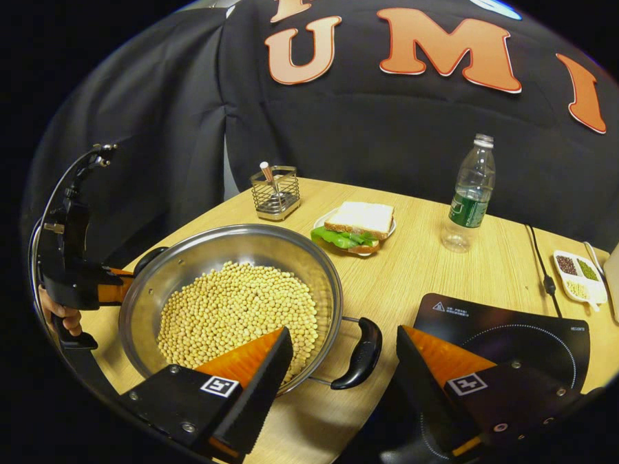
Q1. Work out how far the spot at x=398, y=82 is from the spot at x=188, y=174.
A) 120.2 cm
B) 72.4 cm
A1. B

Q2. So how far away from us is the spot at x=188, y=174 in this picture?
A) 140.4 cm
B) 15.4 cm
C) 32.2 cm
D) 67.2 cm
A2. D

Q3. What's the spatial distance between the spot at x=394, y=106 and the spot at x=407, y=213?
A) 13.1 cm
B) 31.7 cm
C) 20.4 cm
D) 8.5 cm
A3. B

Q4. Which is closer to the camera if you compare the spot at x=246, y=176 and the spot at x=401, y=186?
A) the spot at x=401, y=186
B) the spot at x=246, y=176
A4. A

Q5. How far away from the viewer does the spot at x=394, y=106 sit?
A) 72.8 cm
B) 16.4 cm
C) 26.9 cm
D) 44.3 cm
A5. D

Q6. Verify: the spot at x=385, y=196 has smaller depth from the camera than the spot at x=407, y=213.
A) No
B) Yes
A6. A

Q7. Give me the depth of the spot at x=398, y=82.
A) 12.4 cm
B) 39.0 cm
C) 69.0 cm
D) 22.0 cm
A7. B

